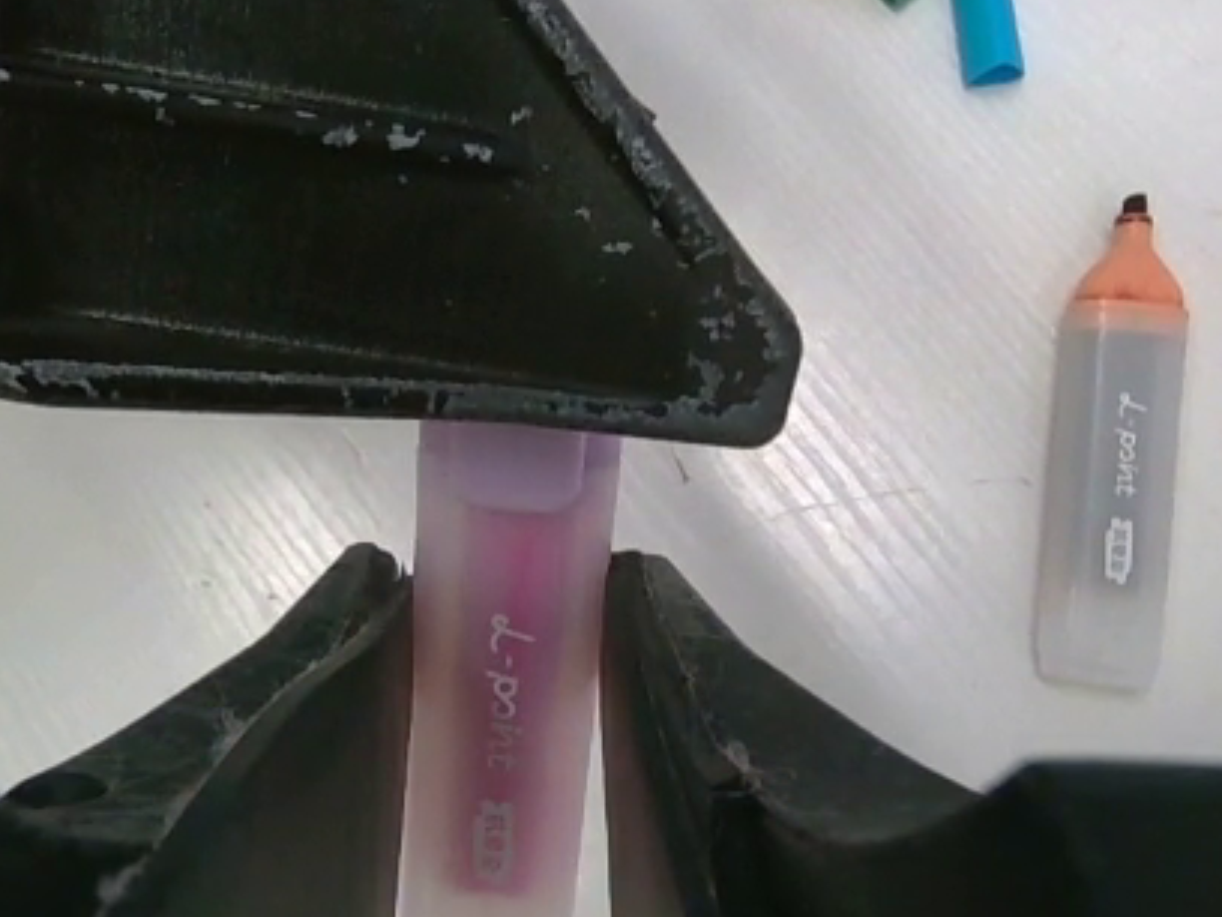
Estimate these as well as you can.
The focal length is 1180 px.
If the two objects were slid sideways until they lined up along the camera's line of sight, which would be blocked from view, the orange highlighter at <1124, 325> or the pink highlighter at <513, 501>?
Answer: the orange highlighter
If the frame were rotated by one half-turn, where would the pink highlighter at <513, 501> sit relative to the orange highlighter at <1124, 325>, left or right?
Answer: right
Which side edge of the image is the pink highlighter at <513, 501> not nearer to than the orange highlighter at <1124, 325>, left or right?
Answer: right
Does a band rising from the image's bottom edge touch the pink highlighter at <513, 501> before it touches the orange highlighter at <1124, 325>?
Answer: yes
